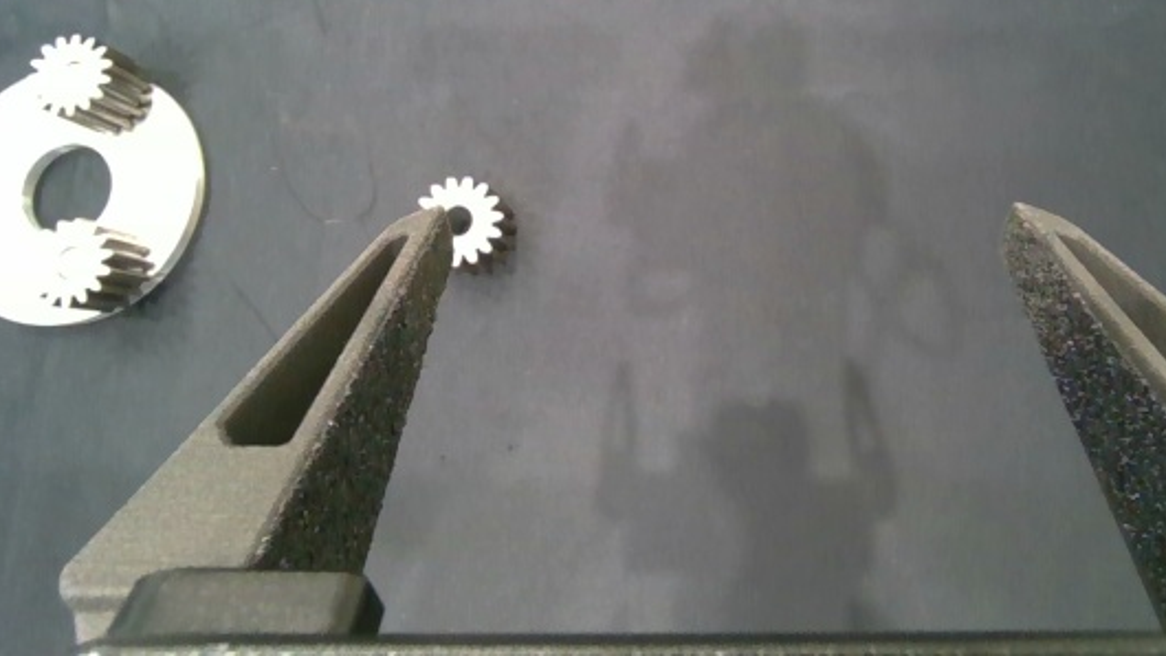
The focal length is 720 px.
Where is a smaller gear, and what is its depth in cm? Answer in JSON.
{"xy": [482, 219], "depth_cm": 32.9}
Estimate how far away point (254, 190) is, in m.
0.367
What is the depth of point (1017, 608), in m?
0.305
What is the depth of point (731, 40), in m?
0.360
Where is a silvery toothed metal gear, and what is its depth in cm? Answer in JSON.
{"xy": [91, 84], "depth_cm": 34.3}
